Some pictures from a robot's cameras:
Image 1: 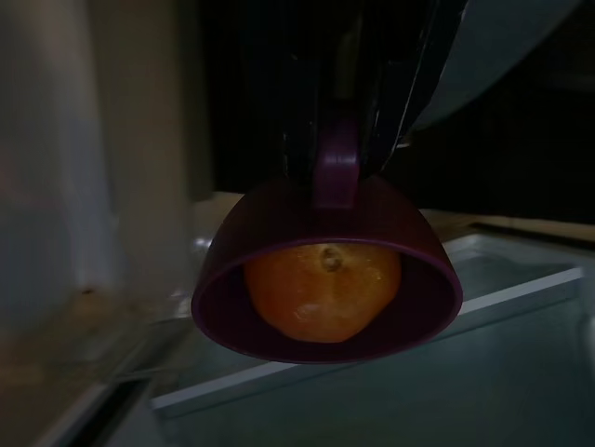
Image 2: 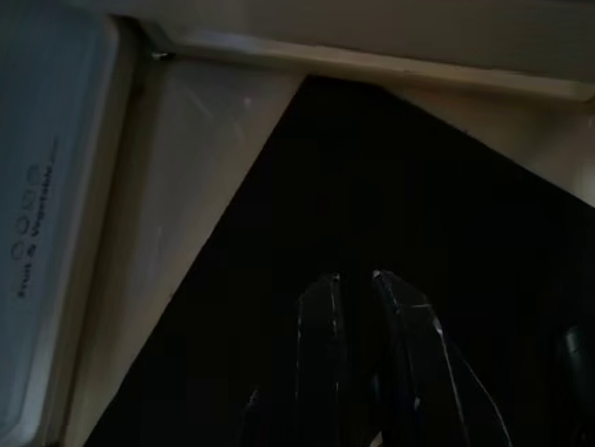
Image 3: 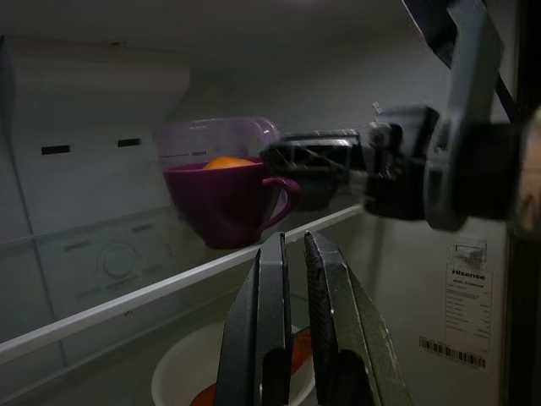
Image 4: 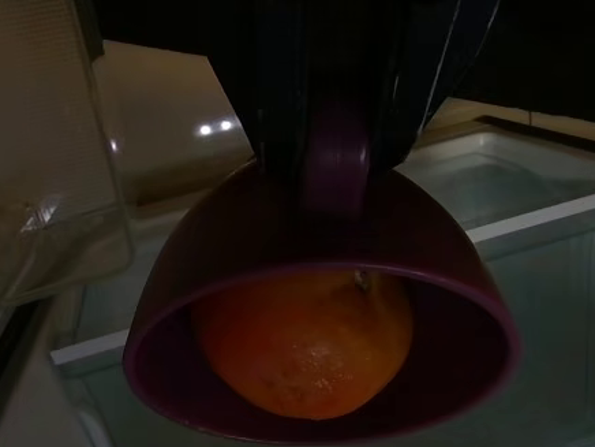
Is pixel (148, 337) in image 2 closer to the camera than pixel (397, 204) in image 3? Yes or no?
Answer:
No
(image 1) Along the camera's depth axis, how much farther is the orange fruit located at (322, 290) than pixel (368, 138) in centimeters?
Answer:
Roughly 3.3 centimetres
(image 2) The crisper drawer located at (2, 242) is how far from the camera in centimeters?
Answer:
Roughly 54.6 centimetres
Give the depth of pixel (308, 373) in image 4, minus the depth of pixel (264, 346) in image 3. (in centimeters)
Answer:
3.8 centimetres
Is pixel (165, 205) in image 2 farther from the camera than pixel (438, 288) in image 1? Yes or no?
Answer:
Yes
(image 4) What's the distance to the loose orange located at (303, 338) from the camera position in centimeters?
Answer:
Roughly 10.4 centimetres
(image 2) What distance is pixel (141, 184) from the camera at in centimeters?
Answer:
Roughly 72.2 centimetres
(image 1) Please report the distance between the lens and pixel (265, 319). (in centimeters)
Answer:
Roughly 12.0 centimetres
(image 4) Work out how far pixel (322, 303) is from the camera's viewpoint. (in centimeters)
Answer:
Roughly 10.3 centimetres
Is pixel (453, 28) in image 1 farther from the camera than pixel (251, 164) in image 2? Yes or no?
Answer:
No
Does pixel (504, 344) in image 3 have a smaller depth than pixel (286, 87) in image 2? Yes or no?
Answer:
Yes
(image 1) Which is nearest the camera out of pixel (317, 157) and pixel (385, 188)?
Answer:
Pixel (317, 157)
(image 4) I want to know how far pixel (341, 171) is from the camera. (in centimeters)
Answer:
Roughly 7.9 centimetres
